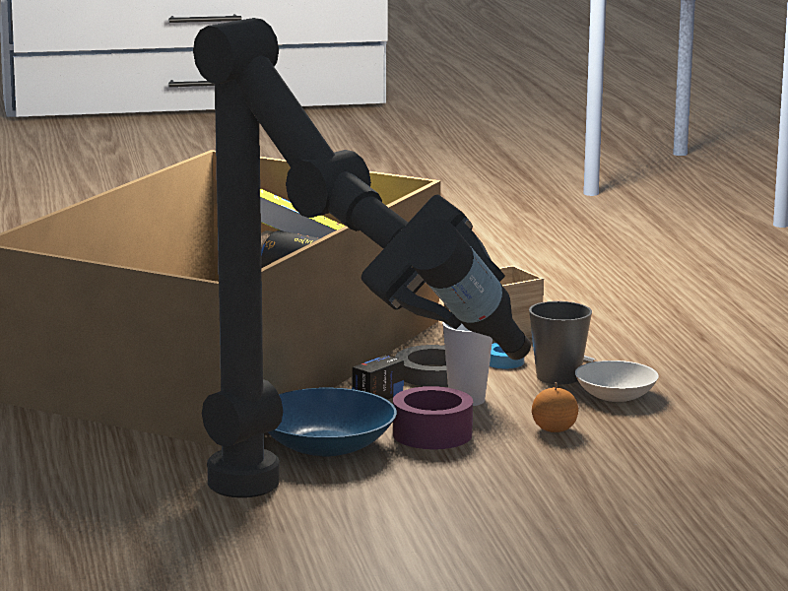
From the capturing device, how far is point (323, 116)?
14.939 feet

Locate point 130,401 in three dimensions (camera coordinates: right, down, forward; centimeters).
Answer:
(-34.4, 13.8, 276.7)

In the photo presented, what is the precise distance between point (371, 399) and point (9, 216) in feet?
3.995

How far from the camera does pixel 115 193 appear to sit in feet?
10.136

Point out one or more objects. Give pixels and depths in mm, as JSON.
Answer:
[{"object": "bottle", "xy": [465, 285], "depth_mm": 2203}, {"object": "bowl", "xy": [332, 421], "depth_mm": 2786}]

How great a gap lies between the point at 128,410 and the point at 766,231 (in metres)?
1.398

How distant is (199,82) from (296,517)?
212.5 centimetres

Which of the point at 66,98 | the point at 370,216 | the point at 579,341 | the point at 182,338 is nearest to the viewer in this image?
the point at 370,216

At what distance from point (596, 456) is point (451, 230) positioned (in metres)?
0.620

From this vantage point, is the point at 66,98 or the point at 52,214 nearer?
the point at 52,214

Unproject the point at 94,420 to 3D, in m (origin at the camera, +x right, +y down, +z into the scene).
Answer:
(-0.396, 0.165, 2.803)

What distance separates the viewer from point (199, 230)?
130.58 inches

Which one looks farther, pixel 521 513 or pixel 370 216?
pixel 521 513

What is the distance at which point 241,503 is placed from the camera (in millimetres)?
2547

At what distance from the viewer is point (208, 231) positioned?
3.341 metres

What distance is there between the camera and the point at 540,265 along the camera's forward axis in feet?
11.510

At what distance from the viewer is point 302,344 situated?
283.5 cm

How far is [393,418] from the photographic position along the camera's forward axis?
2701mm
